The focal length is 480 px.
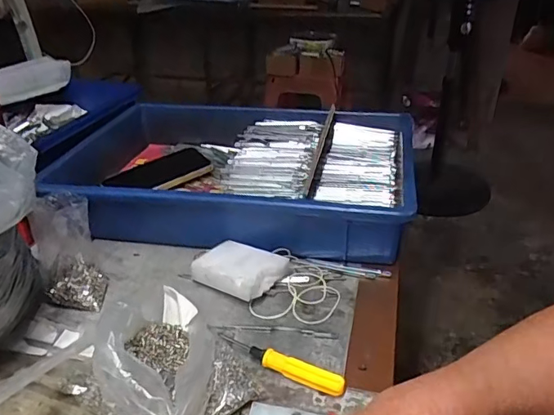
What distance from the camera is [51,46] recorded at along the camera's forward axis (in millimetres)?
2148

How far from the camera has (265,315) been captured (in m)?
0.455

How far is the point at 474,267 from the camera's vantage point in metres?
1.473

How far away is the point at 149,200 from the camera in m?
0.509

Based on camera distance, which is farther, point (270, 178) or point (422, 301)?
point (422, 301)

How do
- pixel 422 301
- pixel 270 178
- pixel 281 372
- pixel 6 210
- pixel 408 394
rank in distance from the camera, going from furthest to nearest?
pixel 422 301
pixel 270 178
pixel 281 372
pixel 6 210
pixel 408 394

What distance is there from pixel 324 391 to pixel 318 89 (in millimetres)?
1468

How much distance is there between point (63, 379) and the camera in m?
0.377

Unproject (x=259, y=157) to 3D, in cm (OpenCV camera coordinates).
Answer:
(-2.3, -6.5, 62.7)

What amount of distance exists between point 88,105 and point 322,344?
64.2 centimetres

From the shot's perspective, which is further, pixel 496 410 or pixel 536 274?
pixel 536 274

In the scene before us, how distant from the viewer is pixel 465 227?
5.349 ft

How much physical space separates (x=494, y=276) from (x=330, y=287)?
1.106 meters

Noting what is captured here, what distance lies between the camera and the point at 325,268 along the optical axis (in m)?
0.505

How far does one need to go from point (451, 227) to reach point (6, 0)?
164.3 centimetres

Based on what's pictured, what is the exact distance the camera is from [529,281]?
138.7cm

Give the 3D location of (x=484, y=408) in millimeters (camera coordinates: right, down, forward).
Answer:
(111, 108, 259)

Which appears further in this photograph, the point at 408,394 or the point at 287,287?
the point at 287,287

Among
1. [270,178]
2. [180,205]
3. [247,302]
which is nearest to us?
[247,302]

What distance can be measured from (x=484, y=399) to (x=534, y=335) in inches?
2.55

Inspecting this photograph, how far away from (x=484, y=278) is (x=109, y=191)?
4.006ft

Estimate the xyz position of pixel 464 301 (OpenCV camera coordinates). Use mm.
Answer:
(532, 268, 1372)

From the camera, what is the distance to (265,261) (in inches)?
19.08
